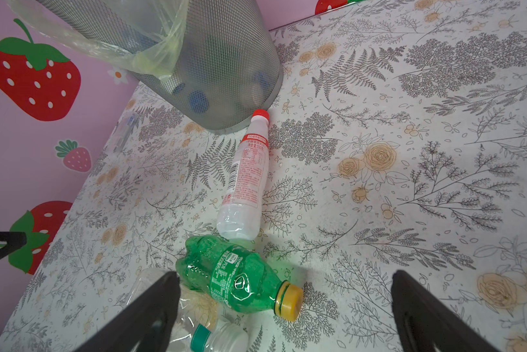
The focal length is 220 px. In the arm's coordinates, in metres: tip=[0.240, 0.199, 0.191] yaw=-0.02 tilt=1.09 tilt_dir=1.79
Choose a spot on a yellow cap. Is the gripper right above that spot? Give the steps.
Yellow cap: at (288, 305)
Spot straight below the gripper: (351, 298)
Offset right in the image ≈ -0.056 m
Offset up in the image ≈ -0.005 m
Image right, in the arm's axes = (cos(yaw), sin(yaw)) = (cos(-0.02), sin(-0.02)) = (1.000, -0.020)
Image up, in the arm's axes = (-sin(yaw), cos(yaw)) = (0.020, 1.000)
Move = offset right * image right + offset up * image up = -0.056 * (1.000, -0.020) + (-0.005) * (0.020, 1.000) = (-0.056, -0.004) m
New position = tip + move = (0.240, 0.199) + (-0.056, -0.004) = (0.184, 0.195) m
Length of the move = sqrt((-0.056)^2 + (-0.004)^2) = 0.056 m
Lined up (within 0.02 m)? 0.056 >= 0.02, so no
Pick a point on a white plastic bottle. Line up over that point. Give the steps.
White plastic bottle: at (238, 220)
Spot straight below the gripper: (351, 298)
Offset right in the image ≈ -0.111 m
Offset up in the image ≈ 0.077 m
Image right, in the arm's axes = (cos(yaw), sin(yaw)) = (cos(-0.02), sin(-0.02)) = (1.000, -0.020)
Image up, in the arm's axes = (-sin(yaw), cos(yaw)) = (0.020, 1.000)
Move = offset right * image right + offset up * image up = -0.111 * (1.000, -0.020) + 0.077 * (0.020, 1.000) = (-0.109, 0.079) m
New position = tip + move = (0.240, 0.199) + (-0.109, 0.079) = (0.131, 0.278) m
Length of the move = sqrt((-0.109)^2 + 0.079^2) = 0.135 m
Lined up to begin with (within 0.02 m)? 0.135 >= 0.02, so no
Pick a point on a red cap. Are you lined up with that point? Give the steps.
Red cap: at (260, 112)
Spot straight below the gripper: (351, 298)
Offset right in the image ≈ -0.106 m
Offset up in the image ≈ 0.262 m
Image right, in the arm's axes = (cos(yaw), sin(yaw)) = (cos(-0.02), sin(-0.02)) = (1.000, -0.020)
Image up, in the arm's axes = (-sin(yaw), cos(yaw)) = (0.020, 1.000)
Move = offset right * image right + offset up * image up = -0.106 * (1.000, -0.020) + 0.262 * (0.020, 1.000) = (-0.101, 0.264) m
New position = tip + move = (0.240, 0.199) + (-0.101, 0.264) = (0.139, 0.463) m
Length of the move = sqrt((-0.101)^2 + 0.264^2) = 0.283 m
Lined up (within 0.02 m)? 0.283 >= 0.02, so no
